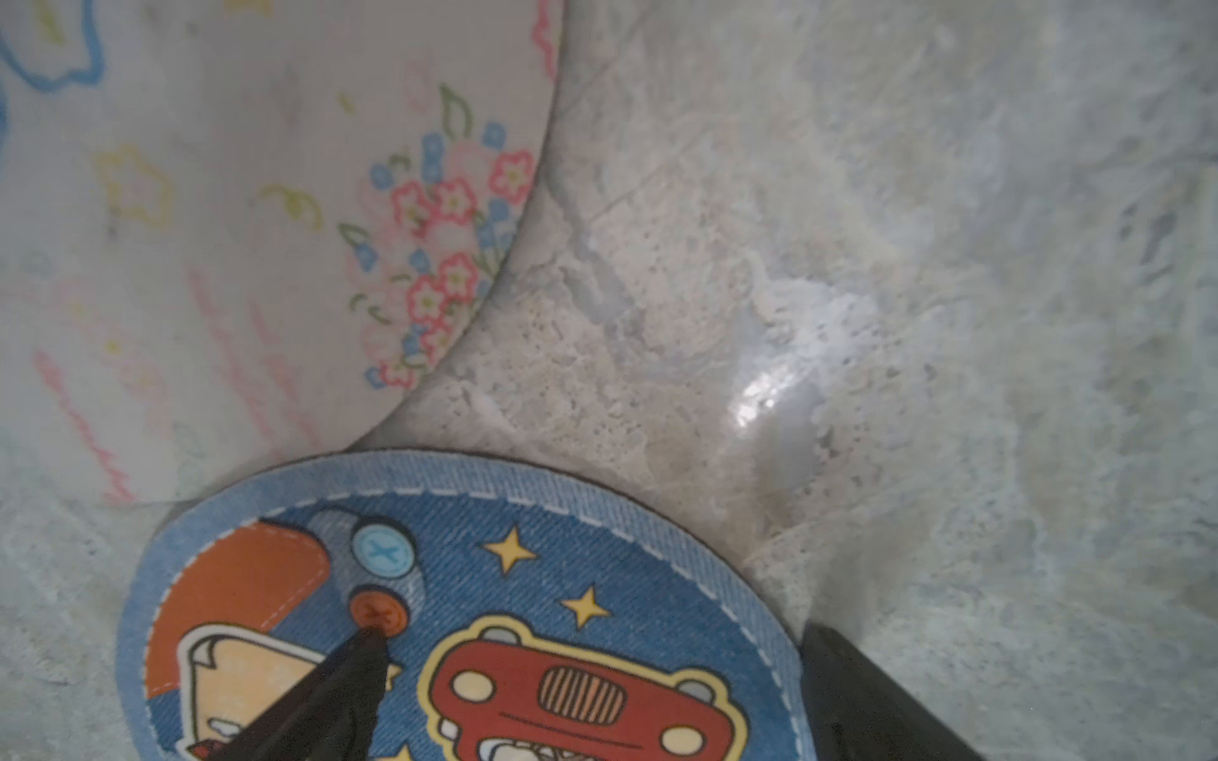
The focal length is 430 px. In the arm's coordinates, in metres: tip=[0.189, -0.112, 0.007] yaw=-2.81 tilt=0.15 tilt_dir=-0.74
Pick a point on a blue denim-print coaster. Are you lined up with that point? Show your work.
Blue denim-print coaster: pixel (528, 593)
Spot straight below the gripper: (597, 637)
Gap right in the image ≈ -0.013 m
Gap up in the image ≈ 0.018 m
Image right, in the arm's axes = (cos(yaw), sin(yaw)) = (cos(-2.81), sin(-2.81)) = (-0.946, -0.326)
Image up, in the arm's axes = (-sin(yaw), cos(yaw)) = (0.326, -0.946)
Move = gap right * image right + gap up * image up = -0.013 * (-0.946, -0.326) + 0.018 * (0.326, -0.946) = (0.018, -0.013) m
Target = tip + move = (0.189, -0.112) + (0.018, -0.013) = (0.207, -0.125) m
Length of the move = sqrt(0.018^2 + (-0.013)^2) = 0.022 m
Lined up (within 0.02 m)? 0.022 >= 0.02, so no
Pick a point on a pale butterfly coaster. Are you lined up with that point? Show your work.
Pale butterfly coaster: pixel (231, 231)
Spot straight below the gripper: (597, 637)
Gap right in the image ≈ -0.059 m
Gap up in the image ≈ 0.080 m
Image right, in the arm's axes = (cos(yaw), sin(yaw)) = (cos(-2.81), sin(-2.81)) = (-0.946, -0.326)
Image up, in the arm's axes = (-sin(yaw), cos(yaw)) = (0.326, -0.946)
Move = gap right * image right + gap up * image up = -0.059 * (-0.946, -0.326) + 0.080 * (0.326, -0.946) = (0.082, -0.056) m
Target = tip + move = (0.189, -0.112) + (0.082, -0.056) = (0.271, -0.168) m
Length of the move = sqrt(0.082^2 + (-0.056)^2) = 0.099 m
Lined up (within 0.02 m)? 0.099 >= 0.02, so no
